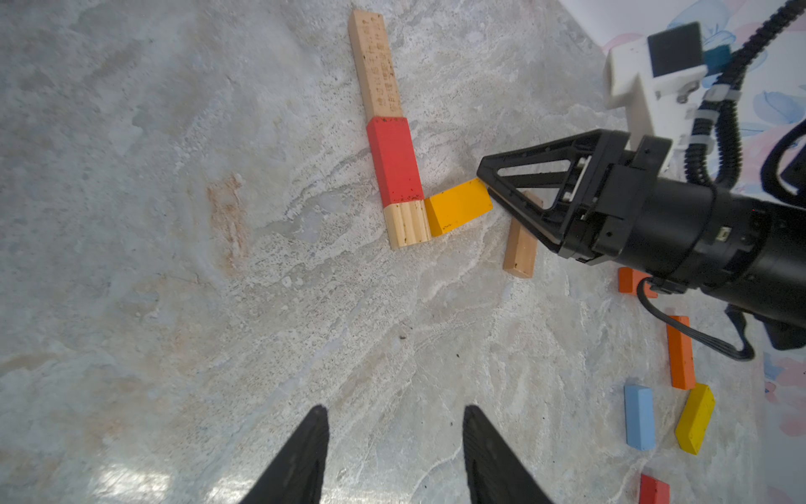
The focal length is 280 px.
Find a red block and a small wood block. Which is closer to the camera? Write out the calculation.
Red block: pixel (396, 170), depth ≈ 20.5 cm
Small wood block: pixel (689, 433), depth ≈ 36.3 cm
Depths: 20.5 < 36.3
Answer: red block
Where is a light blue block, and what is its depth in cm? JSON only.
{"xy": [639, 410], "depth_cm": 31.7}
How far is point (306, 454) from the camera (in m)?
0.072
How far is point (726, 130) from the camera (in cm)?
16.9
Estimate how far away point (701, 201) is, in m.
0.163
